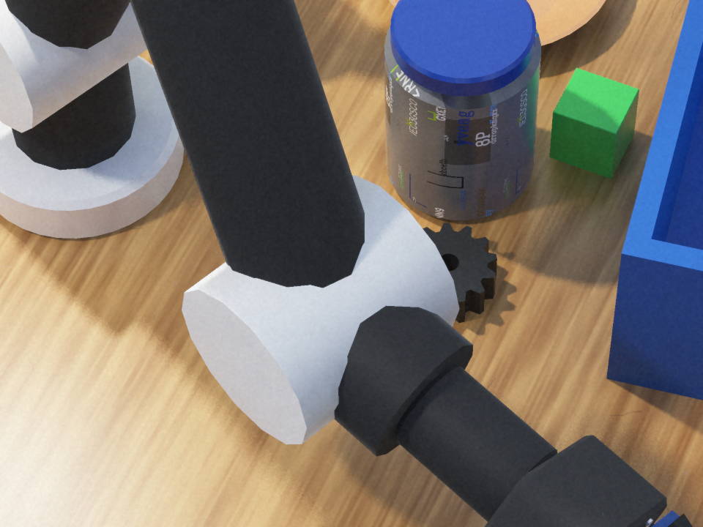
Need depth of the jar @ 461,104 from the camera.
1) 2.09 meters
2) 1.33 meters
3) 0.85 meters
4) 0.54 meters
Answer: 2)
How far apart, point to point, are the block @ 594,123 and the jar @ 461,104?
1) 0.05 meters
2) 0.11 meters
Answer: 2)
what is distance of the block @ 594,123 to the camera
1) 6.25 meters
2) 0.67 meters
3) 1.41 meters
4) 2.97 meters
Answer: 3)
